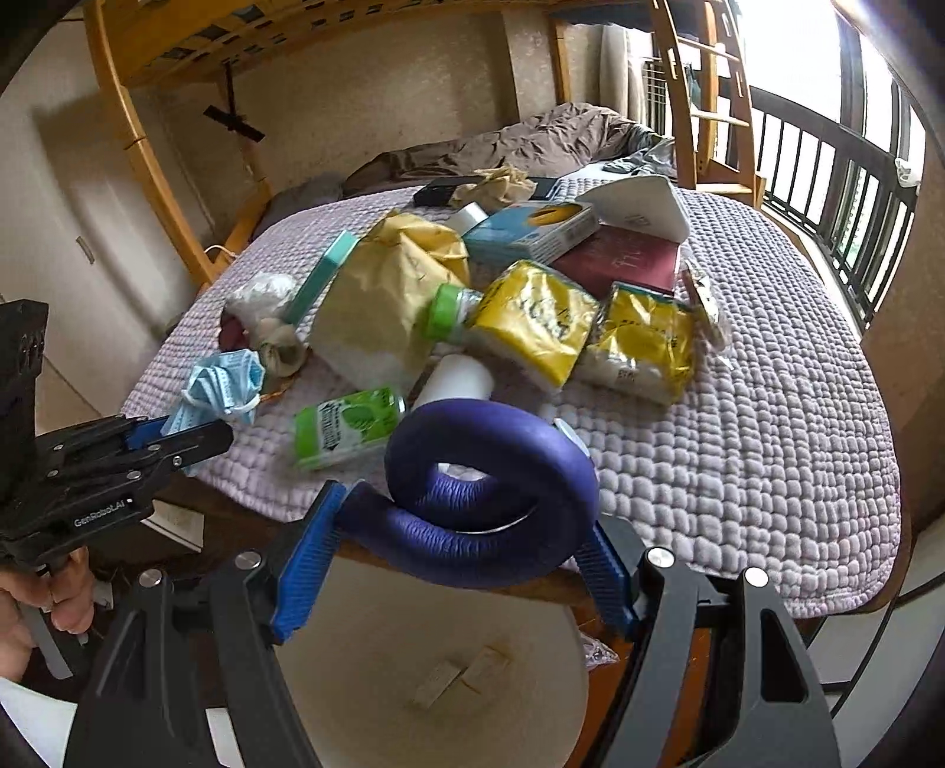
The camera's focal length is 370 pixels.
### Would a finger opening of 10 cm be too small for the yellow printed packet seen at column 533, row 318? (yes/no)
No

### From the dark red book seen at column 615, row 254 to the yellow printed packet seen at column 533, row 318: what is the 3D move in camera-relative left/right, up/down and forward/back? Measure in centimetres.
left by 7.3, down by 6.1 and back by 4.6

